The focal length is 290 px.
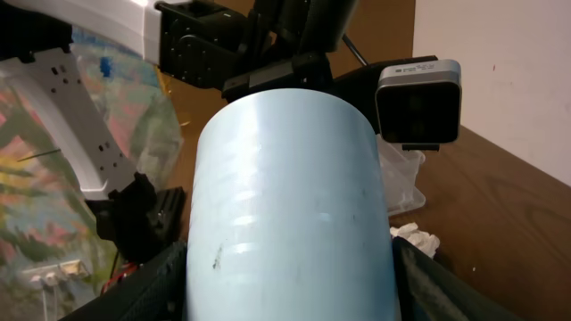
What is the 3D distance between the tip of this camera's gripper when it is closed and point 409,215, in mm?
478

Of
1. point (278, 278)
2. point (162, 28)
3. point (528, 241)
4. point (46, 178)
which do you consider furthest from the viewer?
point (46, 178)

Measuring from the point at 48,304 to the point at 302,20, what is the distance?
1.667 m

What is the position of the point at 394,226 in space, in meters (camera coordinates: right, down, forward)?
(0.192, 0.116, 0.494)

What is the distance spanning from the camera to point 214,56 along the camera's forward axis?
8.92 inches

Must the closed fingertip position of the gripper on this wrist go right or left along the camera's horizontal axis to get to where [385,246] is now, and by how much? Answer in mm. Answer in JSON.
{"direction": "right", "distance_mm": 30}

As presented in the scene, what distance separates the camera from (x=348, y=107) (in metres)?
0.102

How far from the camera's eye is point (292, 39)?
0.214 metres

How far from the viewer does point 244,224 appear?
0.254 feet

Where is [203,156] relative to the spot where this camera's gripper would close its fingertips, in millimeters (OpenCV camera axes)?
(-28, -36, 8)

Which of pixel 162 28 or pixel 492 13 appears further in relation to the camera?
pixel 492 13

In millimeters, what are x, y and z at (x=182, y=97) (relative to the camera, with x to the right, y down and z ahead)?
(-330, -203, 950)

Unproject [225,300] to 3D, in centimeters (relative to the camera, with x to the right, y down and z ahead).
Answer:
(-1.4, 3.5, 7.1)

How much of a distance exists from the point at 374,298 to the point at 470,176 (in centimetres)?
61.6

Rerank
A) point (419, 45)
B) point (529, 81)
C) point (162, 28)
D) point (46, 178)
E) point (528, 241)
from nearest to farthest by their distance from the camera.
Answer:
point (162, 28) → point (528, 241) → point (529, 81) → point (419, 45) → point (46, 178)

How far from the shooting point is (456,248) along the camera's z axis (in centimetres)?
43.8

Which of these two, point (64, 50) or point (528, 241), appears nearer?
point (64, 50)

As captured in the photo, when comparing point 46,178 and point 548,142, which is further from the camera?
point 46,178

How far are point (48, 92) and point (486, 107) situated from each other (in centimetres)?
82.4

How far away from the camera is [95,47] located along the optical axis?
0.860 m

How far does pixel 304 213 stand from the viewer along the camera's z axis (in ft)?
0.251

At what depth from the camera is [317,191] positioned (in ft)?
0.263

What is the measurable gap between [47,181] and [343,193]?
1258 millimetres

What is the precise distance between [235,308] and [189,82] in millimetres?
211

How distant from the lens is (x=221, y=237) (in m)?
0.079

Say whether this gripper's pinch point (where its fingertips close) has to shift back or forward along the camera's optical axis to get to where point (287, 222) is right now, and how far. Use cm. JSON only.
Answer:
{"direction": "back", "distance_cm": 1.9}

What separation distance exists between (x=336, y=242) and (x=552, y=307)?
0.441m
